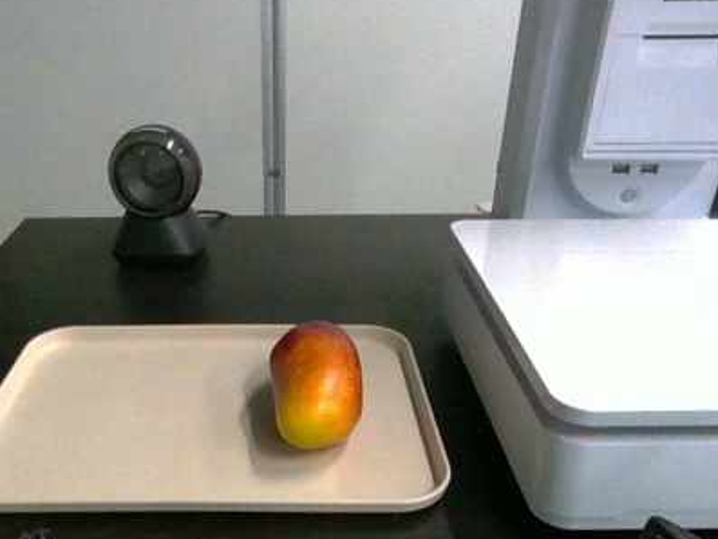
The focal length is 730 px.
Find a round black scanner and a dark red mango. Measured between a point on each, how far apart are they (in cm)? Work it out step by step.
Round black scanner: pixel (156, 196), depth ≈ 72.2 cm
Dark red mango: pixel (315, 384), depth ≈ 44.5 cm
Difference across the image ≈ 23.3 cm
Depth difference = 72.2 - 44.5 = 27.7 cm
Straight-line distance = √(difference across the image² + depth difference²) = √(23.3² + 27.7²) = 36.2 cm
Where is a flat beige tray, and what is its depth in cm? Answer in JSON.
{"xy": [136, 420], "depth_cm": 49.9}
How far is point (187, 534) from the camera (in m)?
0.409
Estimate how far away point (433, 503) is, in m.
0.423
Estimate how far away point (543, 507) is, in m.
0.383
